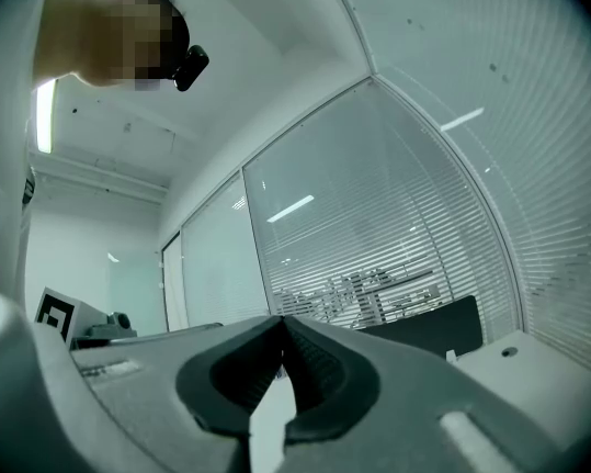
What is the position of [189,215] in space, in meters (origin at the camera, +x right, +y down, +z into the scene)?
(-1.172, -0.230, 1.619)

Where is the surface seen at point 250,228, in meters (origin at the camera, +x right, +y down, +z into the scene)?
(-0.317, -0.054, 1.142)

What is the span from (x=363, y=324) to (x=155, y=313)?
254.9 cm

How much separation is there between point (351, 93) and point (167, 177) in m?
2.706

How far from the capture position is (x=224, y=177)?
1.389 m

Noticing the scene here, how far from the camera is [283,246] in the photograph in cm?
98.6

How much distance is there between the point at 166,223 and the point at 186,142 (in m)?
1.199

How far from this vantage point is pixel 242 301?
3.511 feet

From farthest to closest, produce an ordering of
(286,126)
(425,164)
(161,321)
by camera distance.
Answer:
1. (161,321)
2. (286,126)
3. (425,164)

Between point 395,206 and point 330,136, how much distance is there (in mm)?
578

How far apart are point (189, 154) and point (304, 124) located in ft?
6.261

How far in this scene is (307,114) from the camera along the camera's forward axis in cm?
102.3

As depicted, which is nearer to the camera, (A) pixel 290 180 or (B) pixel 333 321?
(B) pixel 333 321

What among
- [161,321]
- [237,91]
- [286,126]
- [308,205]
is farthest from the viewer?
[161,321]

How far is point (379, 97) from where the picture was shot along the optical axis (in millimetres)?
772

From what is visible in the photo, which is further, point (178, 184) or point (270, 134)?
point (178, 184)

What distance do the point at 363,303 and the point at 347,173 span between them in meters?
0.658

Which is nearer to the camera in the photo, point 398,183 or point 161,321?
point 398,183

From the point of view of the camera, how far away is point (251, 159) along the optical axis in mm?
1247

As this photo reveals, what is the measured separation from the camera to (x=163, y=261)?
2.007m

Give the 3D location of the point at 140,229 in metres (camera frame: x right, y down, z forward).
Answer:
(-2.344, -0.096, 1.936)

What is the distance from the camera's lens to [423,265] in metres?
0.607

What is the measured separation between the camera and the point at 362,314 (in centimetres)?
70.8
